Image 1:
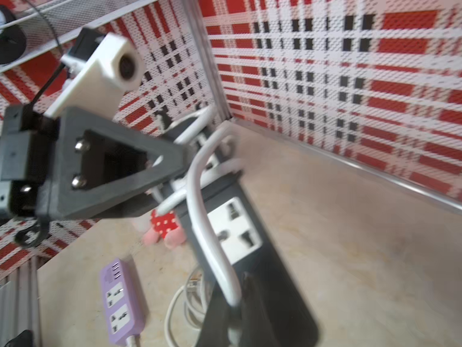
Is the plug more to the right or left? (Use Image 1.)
left
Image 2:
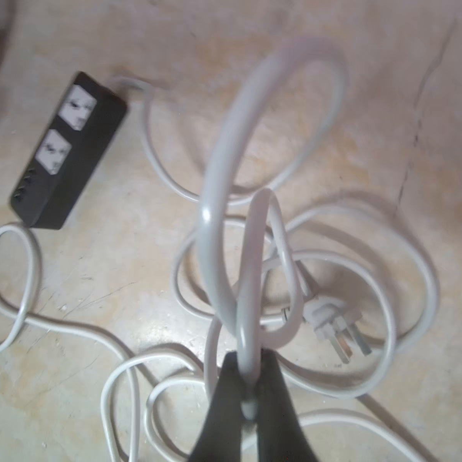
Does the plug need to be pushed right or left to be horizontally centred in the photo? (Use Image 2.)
left
